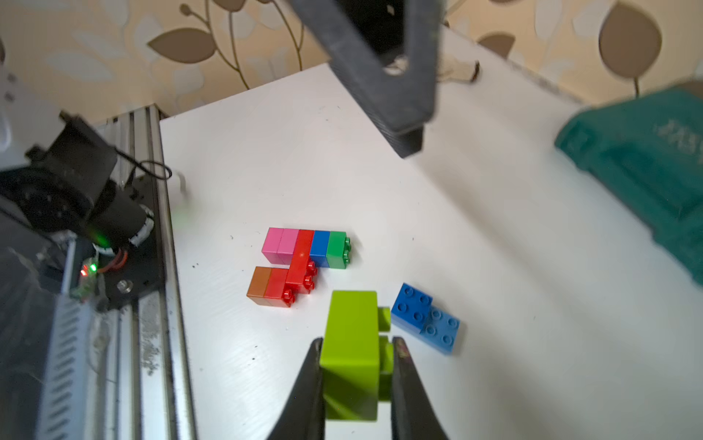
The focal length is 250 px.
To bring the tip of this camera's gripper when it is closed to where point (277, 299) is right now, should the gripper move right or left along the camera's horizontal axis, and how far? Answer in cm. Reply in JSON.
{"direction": "left", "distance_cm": 8.3}

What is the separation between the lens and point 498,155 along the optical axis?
39.4cm

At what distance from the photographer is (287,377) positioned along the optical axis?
244mm

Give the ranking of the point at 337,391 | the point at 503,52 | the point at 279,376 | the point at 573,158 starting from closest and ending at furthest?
the point at 337,391 < the point at 279,376 < the point at 573,158 < the point at 503,52

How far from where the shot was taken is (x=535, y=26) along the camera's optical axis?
49.8 centimetres

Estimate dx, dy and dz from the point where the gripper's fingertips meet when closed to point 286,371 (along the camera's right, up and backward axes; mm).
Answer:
(-69, -94, -151)

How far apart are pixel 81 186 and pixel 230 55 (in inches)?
16.43

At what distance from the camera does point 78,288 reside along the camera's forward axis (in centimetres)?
30.2

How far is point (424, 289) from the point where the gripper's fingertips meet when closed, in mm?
206

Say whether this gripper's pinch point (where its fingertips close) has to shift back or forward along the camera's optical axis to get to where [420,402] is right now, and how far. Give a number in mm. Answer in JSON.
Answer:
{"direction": "back", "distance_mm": 29}

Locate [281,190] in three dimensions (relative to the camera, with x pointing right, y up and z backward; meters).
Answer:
(-0.113, 0.036, -0.374)

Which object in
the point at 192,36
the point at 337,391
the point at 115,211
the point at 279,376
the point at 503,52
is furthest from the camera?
the point at 503,52

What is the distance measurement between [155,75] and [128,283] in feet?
1.417

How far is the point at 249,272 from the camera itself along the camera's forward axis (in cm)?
30.6

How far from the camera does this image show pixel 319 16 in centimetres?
7.8

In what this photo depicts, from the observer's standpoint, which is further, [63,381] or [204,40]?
[204,40]

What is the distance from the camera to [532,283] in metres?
0.281

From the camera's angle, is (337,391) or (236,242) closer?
(337,391)

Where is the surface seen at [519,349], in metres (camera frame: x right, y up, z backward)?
(0.164, -0.124, -0.246)

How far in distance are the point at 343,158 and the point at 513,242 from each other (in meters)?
0.265

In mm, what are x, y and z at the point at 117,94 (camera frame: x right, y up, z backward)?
(-490, 233, -505)

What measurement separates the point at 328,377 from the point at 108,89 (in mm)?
703

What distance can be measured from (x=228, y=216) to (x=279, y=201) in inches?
2.93

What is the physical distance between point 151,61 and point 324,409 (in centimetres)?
67.1

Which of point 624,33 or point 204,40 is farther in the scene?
point 204,40

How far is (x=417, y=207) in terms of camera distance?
34.6cm

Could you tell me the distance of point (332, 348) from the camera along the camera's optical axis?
0.082 m
